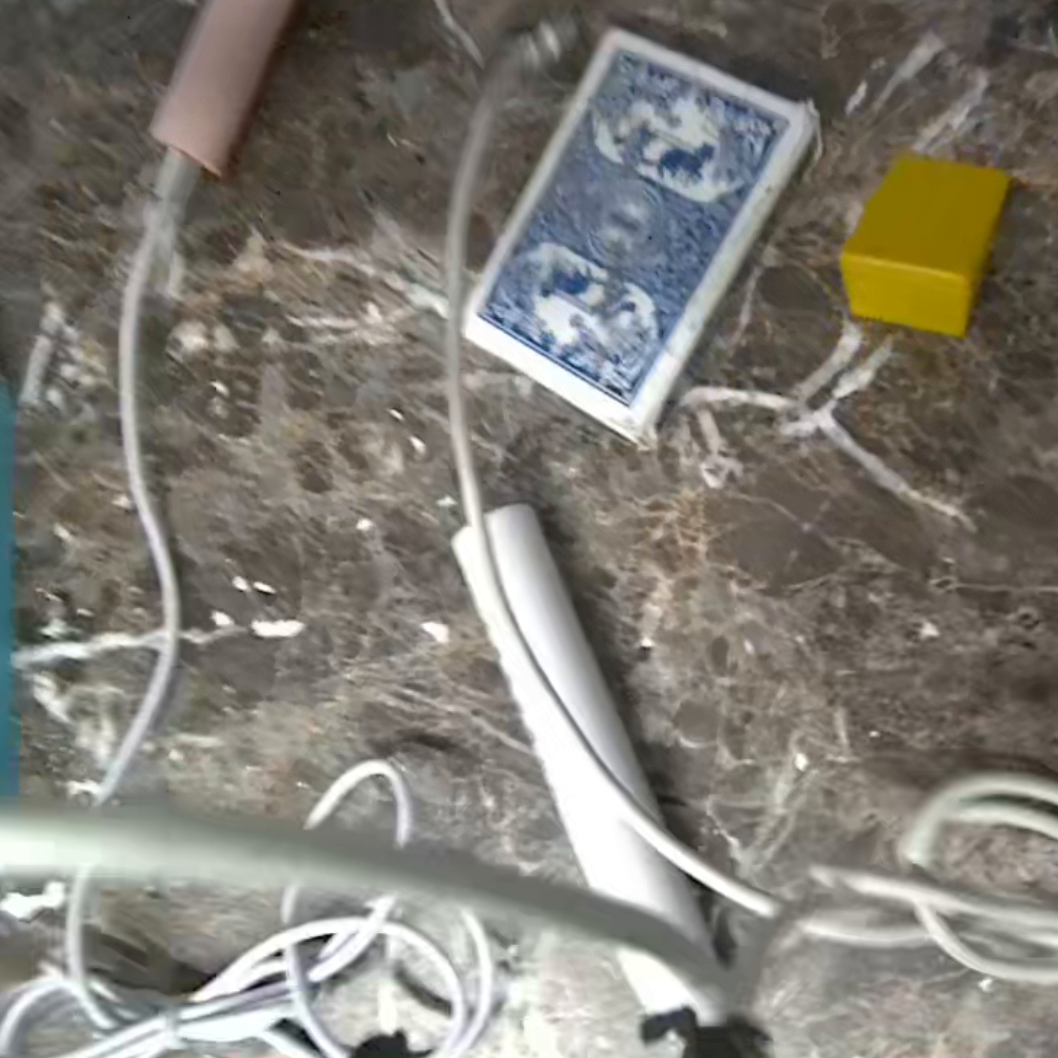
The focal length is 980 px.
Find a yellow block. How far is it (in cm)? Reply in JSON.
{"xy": [913, 259], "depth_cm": 22.3}
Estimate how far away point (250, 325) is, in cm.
33.4
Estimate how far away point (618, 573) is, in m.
0.276
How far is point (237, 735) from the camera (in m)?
0.319
